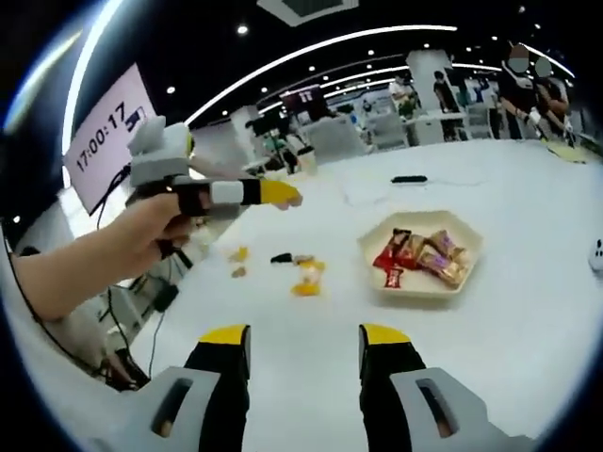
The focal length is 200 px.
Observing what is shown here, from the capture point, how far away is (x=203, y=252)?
0.638m

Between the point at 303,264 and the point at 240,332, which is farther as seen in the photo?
the point at 303,264

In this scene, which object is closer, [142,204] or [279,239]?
[142,204]

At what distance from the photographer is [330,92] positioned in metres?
4.427

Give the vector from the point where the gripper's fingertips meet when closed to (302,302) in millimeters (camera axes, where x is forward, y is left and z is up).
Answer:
(179, 14, -56)

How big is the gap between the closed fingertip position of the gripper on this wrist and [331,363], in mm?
127

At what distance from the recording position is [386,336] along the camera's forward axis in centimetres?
8.4

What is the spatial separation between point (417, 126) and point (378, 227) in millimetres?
2597

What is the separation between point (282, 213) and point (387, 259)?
0.451 metres

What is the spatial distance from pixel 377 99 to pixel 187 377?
18.687 ft

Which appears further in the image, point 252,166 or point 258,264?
point 252,166

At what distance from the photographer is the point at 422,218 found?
0.336m

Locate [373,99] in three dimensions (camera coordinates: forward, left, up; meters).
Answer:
(4.125, -1.798, 3.504)

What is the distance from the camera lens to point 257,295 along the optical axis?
36.1cm

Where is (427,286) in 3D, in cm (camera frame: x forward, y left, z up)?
(23.3, -17.0, -7.4)

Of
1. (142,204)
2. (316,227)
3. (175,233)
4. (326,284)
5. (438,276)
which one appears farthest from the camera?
(316,227)

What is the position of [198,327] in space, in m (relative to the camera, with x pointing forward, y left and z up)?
(0.328, 0.214, -0.189)

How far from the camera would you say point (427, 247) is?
289 mm

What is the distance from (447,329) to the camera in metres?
0.173

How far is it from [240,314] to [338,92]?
579.9 centimetres

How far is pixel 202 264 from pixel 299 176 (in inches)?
28.42

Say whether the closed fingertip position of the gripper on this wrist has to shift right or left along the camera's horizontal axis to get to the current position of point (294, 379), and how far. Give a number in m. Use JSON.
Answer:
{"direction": "left", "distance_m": 0.024}

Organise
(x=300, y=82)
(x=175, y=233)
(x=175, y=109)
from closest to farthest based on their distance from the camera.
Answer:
1. (x=175, y=233)
2. (x=175, y=109)
3. (x=300, y=82)

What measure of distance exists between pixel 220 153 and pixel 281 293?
528.7cm

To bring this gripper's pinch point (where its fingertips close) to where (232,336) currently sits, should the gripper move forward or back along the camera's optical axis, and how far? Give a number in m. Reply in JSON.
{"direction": "back", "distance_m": 0.041}

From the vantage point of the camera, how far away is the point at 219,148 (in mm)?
4615

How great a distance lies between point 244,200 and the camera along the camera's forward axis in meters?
0.187
